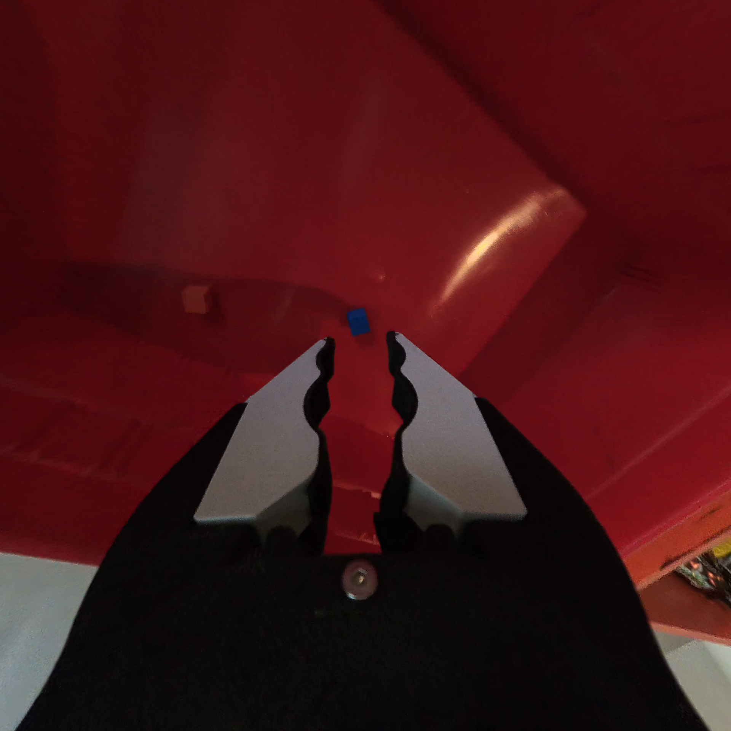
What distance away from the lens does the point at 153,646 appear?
0.141 feet

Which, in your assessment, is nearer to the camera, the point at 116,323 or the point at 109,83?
the point at 109,83

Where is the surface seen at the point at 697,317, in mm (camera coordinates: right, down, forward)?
(160, -23, 148)

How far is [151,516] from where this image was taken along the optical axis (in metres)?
0.063

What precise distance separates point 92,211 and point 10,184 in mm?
30

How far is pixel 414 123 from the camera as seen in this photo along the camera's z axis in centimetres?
13.3

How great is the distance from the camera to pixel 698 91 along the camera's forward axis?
0.086 meters

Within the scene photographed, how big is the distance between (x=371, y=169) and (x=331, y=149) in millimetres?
19

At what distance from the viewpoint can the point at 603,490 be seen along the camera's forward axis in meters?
0.155

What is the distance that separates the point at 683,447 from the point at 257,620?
0.597 feet

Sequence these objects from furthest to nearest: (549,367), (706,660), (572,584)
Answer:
(706,660), (549,367), (572,584)

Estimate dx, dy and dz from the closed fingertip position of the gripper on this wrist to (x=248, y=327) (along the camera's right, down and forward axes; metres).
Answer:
(-0.063, -0.008, 0.016)

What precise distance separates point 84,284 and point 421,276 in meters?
0.168

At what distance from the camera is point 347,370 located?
191 millimetres

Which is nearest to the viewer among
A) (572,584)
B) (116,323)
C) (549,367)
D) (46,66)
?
(572,584)

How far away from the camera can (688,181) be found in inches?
4.55

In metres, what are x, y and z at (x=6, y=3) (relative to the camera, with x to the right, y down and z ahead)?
(-0.098, -0.099, 0.084)

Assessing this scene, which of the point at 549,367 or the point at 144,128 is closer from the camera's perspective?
the point at 144,128

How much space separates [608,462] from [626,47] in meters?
0.164

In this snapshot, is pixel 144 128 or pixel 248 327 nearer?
pixel 144 128

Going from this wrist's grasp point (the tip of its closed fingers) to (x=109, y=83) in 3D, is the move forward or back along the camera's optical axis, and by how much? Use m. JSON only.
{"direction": "back", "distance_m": 0.037}

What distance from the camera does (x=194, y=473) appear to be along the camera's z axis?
2.85 inches

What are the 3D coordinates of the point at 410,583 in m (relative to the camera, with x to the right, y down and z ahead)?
(0.007, 0.035, 0.050)

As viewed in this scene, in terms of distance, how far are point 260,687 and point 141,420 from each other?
12.8cm

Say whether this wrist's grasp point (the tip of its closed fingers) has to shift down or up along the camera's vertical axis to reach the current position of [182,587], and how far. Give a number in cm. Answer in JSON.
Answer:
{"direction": "down", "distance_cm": 5.1}

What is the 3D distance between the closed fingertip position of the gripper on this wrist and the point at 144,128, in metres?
0.124

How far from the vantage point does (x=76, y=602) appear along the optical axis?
27.8 cm
